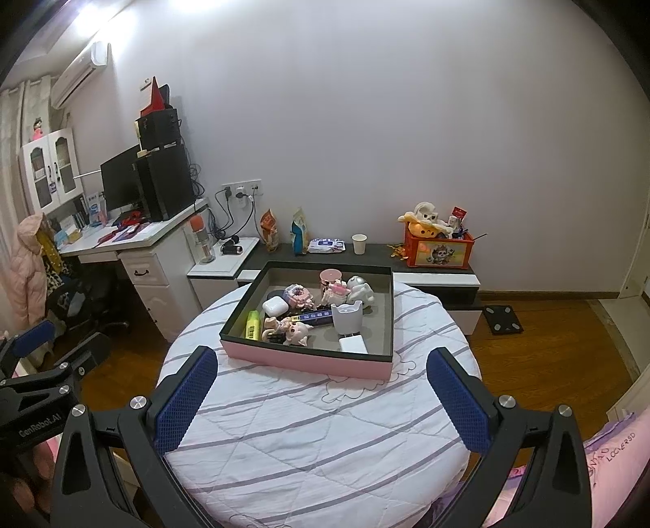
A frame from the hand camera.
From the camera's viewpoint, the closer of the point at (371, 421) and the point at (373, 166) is the point at (371, 421).
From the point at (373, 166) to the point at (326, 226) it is 0.42m.
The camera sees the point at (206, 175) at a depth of 1.28m.
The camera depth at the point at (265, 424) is 0.31m.
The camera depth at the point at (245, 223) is 1.42m.
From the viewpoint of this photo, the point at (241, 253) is 1.31m away.
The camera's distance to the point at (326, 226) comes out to 1.37m.
